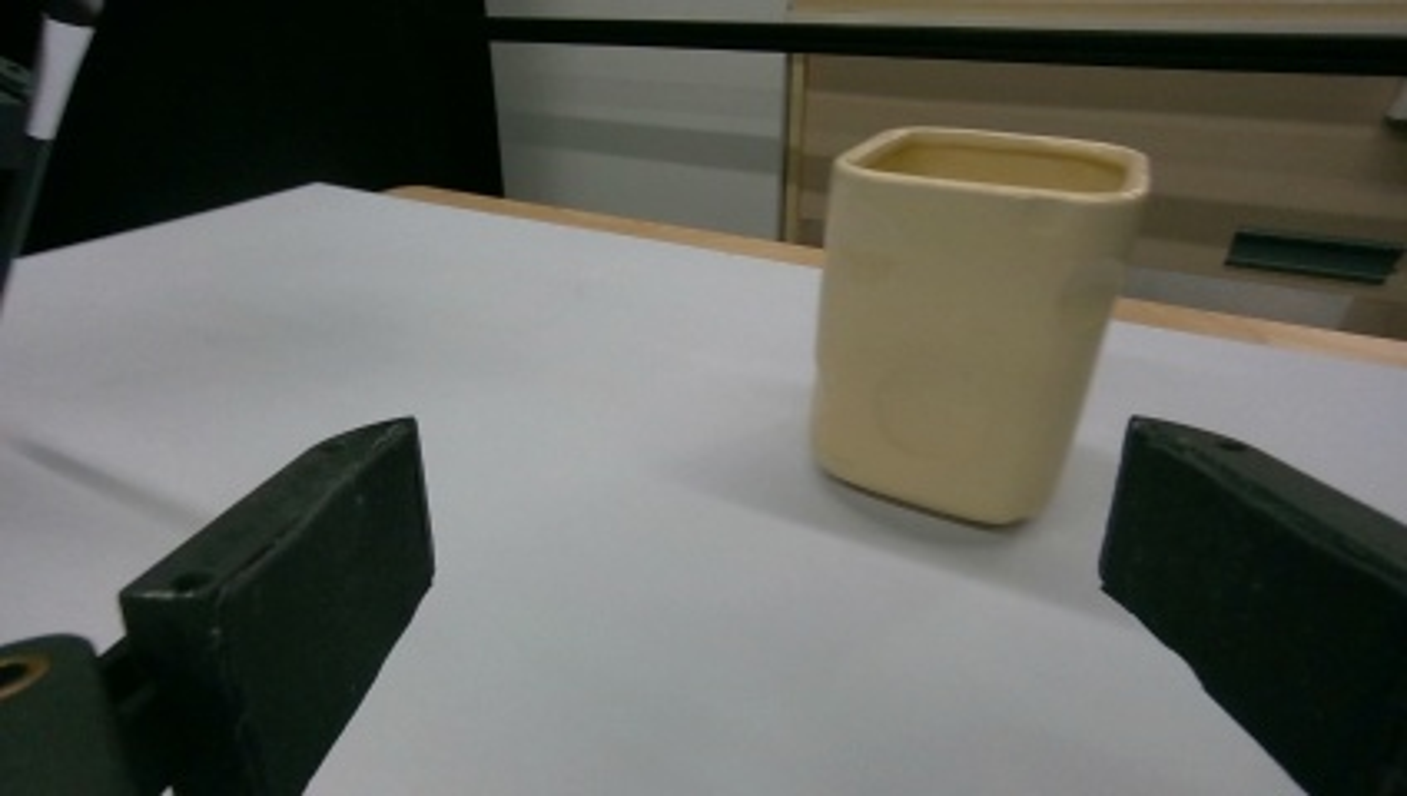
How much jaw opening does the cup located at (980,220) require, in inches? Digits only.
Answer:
3.0
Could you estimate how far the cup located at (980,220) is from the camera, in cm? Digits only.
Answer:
18.5
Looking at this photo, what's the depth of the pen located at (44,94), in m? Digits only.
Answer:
0.212
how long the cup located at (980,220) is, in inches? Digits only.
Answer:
5.2
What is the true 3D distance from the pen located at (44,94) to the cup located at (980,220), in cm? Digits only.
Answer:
27.1
